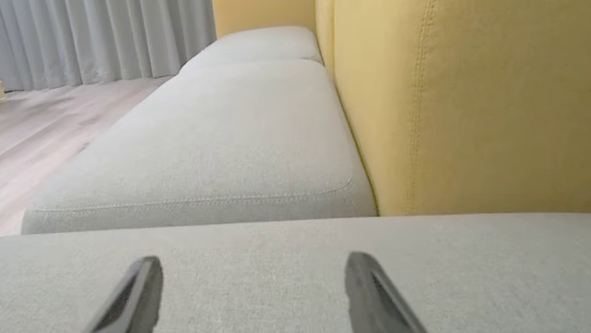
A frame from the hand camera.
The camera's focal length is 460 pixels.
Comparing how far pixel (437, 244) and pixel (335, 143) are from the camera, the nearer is pixel (437, 244).
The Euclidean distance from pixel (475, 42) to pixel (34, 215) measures 646 mm.
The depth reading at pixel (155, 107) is 1096 mm.
